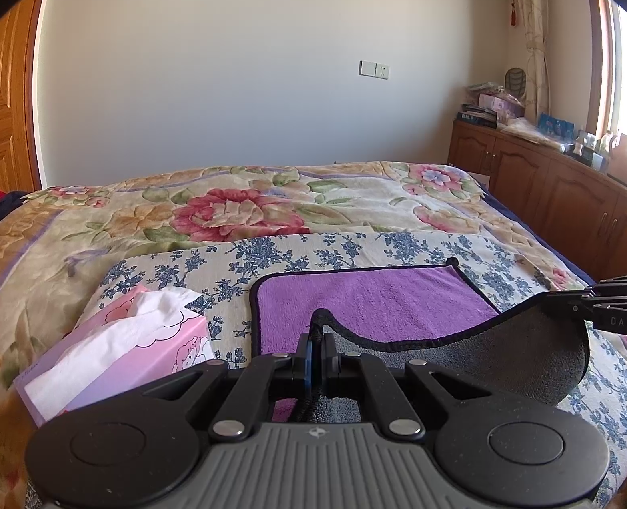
| distance between the pink tissue box near (127, 350) and the pale cloth near (356, 246) | 0.346 m |
| the point at (242, 187) distance from viewpoint | 0.683 m |
| estimated 3D distance, the point at (185, 100) to the purple towel near (367, 298) | 1.404 m |
| the pink tissue box near (127, 350) camera depth | 0.145 m |
| sensor-to-floral bedspread near (236, 210) distance | 0.587 m |
